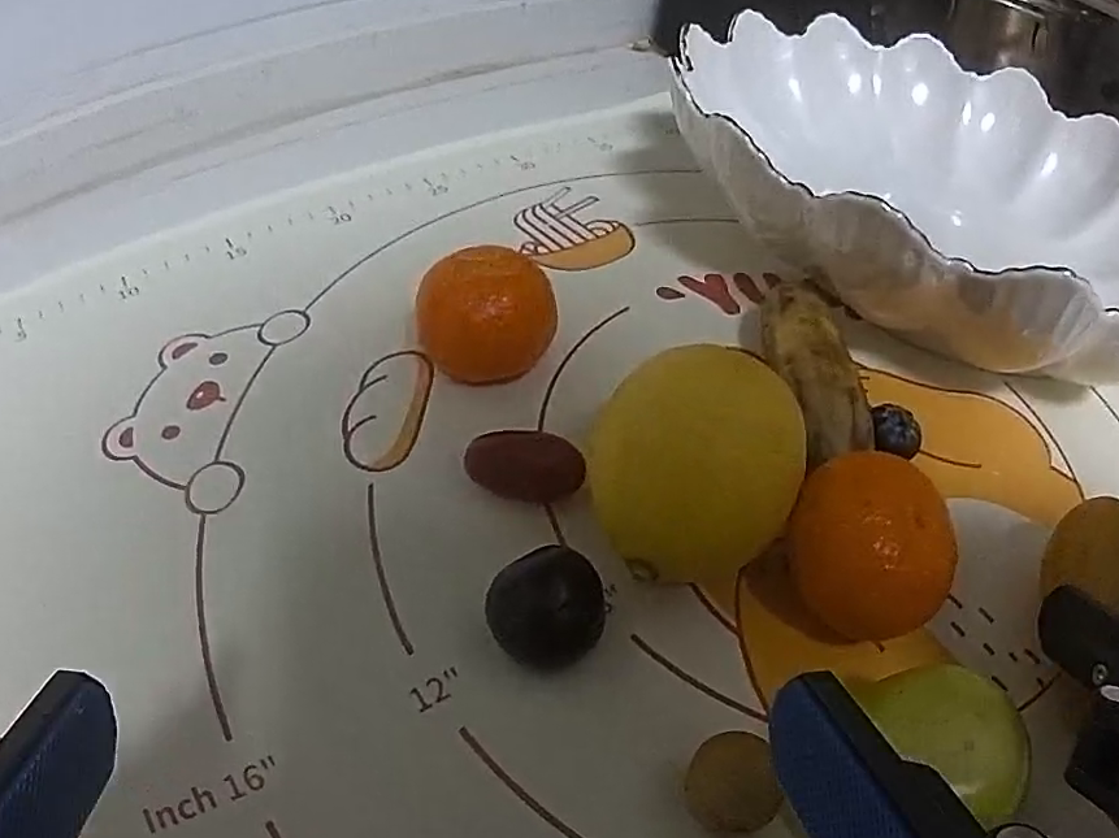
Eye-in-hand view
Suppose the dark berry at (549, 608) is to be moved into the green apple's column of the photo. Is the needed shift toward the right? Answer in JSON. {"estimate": "yes"}
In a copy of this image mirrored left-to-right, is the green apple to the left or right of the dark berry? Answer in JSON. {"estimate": "left"}
